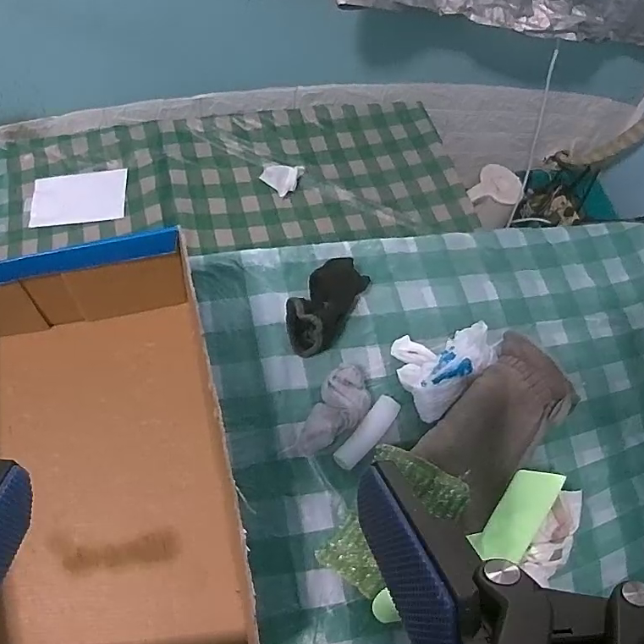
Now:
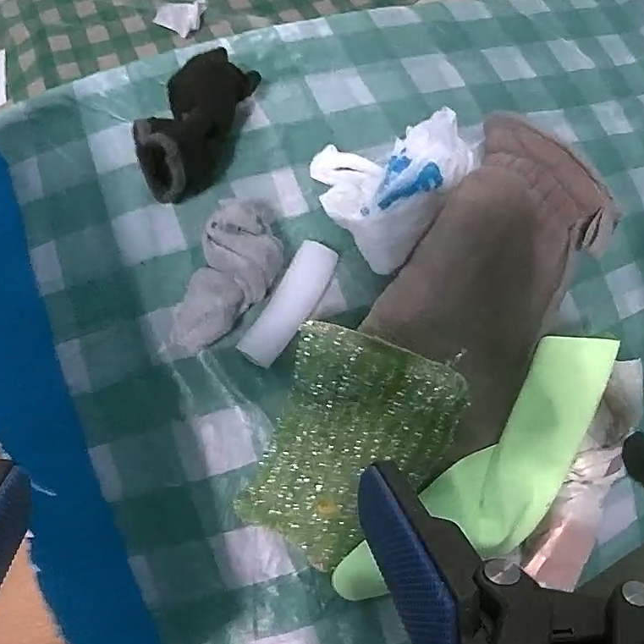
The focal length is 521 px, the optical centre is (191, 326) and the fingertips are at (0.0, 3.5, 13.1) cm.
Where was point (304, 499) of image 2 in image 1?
[362, 552]
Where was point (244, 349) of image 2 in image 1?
[337, 456]
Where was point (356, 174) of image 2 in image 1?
[420, 357]
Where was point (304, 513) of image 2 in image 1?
[361, 560]
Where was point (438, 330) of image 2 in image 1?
[455, 458]
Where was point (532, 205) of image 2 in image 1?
[523, 390]
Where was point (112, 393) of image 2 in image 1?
[245, 472]
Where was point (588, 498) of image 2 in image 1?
[538, 574]
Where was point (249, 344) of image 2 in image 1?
[341, 454]
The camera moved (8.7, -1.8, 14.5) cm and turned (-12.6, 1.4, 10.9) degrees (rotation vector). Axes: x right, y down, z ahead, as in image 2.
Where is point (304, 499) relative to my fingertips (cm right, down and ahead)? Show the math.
In image 1: (362, 552)
Lens distortion: too large to triangulate
Depth ≈ 22.4 cm
Right of the camera ≈ 5.1 cm
Down from the camera ≈ 7.9 cm
From the fingertips = (right, down, depth) - fingertips = (5.1, 7.9, 22.4) - (0.0, 3.5, 13.1) = (5.1, 4.4, 9.3) cm
Would the fingertips close on that exact spot? no
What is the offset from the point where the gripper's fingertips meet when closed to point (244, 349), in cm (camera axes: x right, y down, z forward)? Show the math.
In image 1: (337, 456)
Lens distortion: too large to triangulate
Depth ≈ 24.7 cm
Right of the camera = (x - centre x) × depth / focal length = (244 - 191) × 24.7 / 521 = 2.5 cm
Down from the camera = (y - centre y) × depth / focal length = (349 - 326) × 24.7 / 521 = 1.1 cm
From the fingertips = (right, down, depth) - fingertips = (2.5, 1.1, 24.7) - (0.0, 3.5, 13.1) = (2.5, -2.4, 11.6) cm
Would the fingertips close on that exact spot? no
